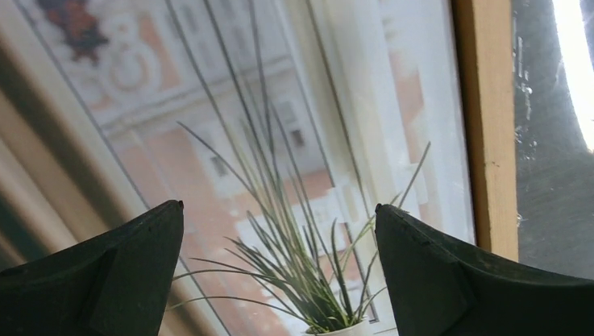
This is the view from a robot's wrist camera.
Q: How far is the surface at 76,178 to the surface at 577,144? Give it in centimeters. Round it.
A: 27
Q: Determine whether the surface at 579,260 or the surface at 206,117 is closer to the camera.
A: surface at 206,117
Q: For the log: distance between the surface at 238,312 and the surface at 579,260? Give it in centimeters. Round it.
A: 23
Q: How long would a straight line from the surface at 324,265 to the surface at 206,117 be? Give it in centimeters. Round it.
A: 11
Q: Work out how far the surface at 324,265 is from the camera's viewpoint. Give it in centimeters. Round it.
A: 21
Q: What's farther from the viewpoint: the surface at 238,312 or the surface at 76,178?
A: surface at 238,312
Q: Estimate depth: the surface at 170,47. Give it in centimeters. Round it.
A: 15
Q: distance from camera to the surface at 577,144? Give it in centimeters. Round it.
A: 19
